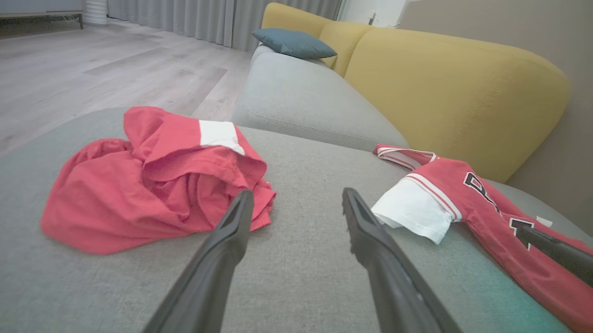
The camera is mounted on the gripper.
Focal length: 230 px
From where the camera sits, does the yellow backrest @ (440, 78) lie nearer than the point at (151, 45)? (Y/N)
Answer:
Y
Which one is closer to the lens, the crumpled garment @ (153, 180) or the blue cushion @ (294, 42), in this image?
Answer:
the crumpled garment
Give the depth of the point at (392, 39) relative to the camera. Use m.
Answer:
1.051 metres
is the point at (471, 13) further away than 2 metres from cam
(Y/N)
Answer:
N
